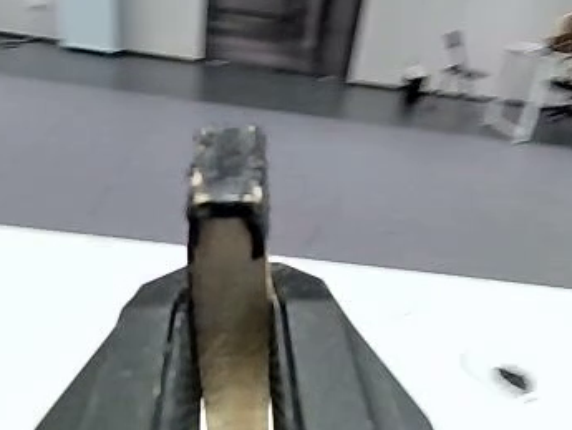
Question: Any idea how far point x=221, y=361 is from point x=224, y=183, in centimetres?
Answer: It comes to 2.9 cm.

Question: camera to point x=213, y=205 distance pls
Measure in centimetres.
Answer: About 7.0 cm from the camera.

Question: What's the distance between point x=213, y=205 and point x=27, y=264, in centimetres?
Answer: About 41.2 cm.

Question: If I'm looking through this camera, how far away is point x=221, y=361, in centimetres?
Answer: The depth is 7.9 cm.

